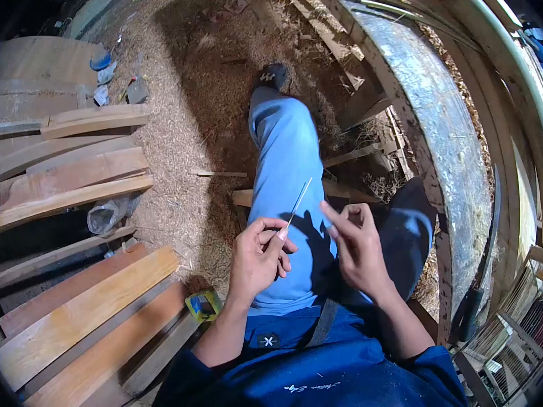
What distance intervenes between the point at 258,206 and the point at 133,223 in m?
0.882

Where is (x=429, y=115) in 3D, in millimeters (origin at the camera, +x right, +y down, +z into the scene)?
(227, -128, 217)

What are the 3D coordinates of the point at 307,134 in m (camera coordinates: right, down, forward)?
(0.063, -0.124, 0.353)

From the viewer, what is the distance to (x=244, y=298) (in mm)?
275

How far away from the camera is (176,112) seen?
823 millimetres

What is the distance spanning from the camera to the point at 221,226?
32.44 inches

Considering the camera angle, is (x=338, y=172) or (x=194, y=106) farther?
(x=194, y=106)

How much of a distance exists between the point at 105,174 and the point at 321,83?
96.9cm

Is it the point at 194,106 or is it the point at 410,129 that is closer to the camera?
the point at 410,129

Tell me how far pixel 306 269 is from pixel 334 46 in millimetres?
744

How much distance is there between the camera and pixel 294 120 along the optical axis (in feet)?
1.150

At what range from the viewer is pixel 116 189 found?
0.653 metres

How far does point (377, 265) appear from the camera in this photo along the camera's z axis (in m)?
0.261

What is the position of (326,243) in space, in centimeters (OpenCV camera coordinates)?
(10.1, 7.5, 37.4)

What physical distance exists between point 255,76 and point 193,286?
0.993 m

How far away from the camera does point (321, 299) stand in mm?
336

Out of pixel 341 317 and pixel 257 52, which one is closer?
pixel 341 317

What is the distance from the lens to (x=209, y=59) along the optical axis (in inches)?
31.92

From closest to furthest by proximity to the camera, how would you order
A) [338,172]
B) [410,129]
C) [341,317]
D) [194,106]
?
[410,129] → [341,317] → [338,172] → [194,106]

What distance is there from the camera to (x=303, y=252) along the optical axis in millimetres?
336

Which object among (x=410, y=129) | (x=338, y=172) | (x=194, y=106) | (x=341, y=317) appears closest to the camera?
(x=410, y=129)

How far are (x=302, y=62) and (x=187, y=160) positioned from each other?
2.118ft

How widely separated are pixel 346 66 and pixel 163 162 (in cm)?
83.9
